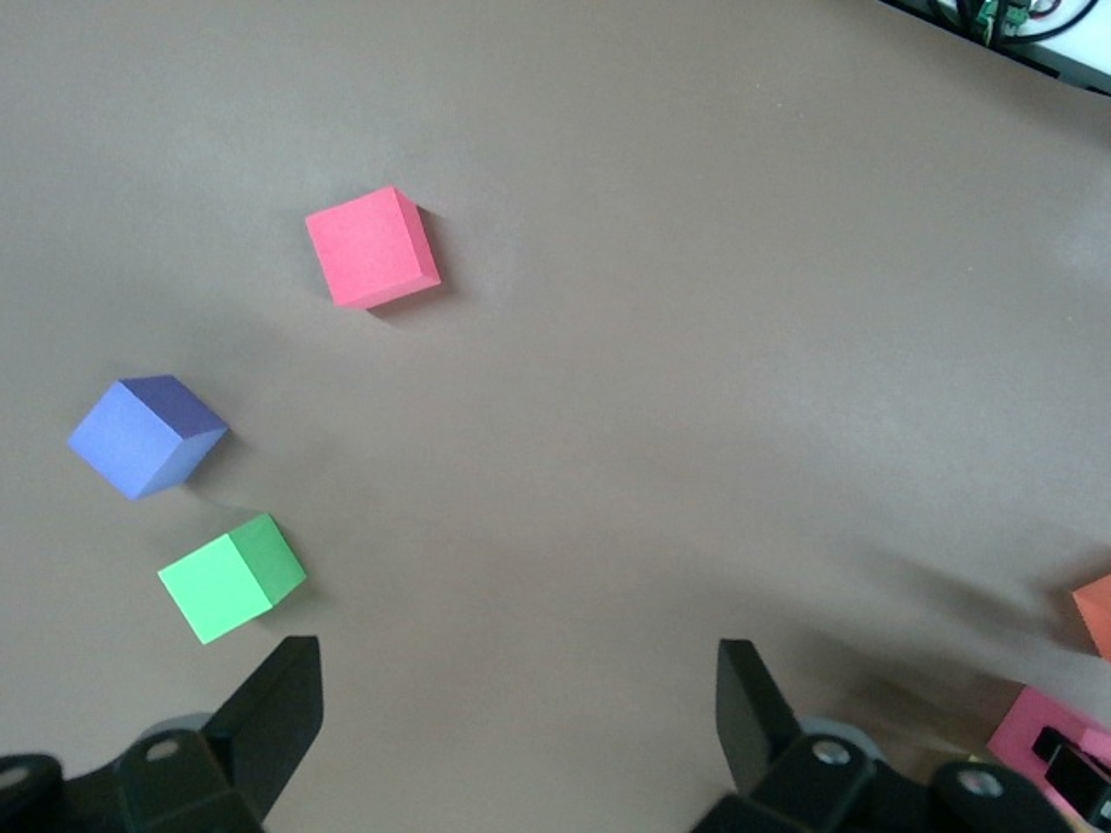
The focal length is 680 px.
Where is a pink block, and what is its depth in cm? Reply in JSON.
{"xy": [372, 242], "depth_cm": 43.1}
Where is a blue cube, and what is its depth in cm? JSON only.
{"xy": [148, 432], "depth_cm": 45.1}
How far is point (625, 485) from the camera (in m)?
0.51
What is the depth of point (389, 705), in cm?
53.5
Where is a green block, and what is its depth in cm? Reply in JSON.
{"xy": [240, 573], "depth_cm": 46.1}
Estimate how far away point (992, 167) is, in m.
0.47
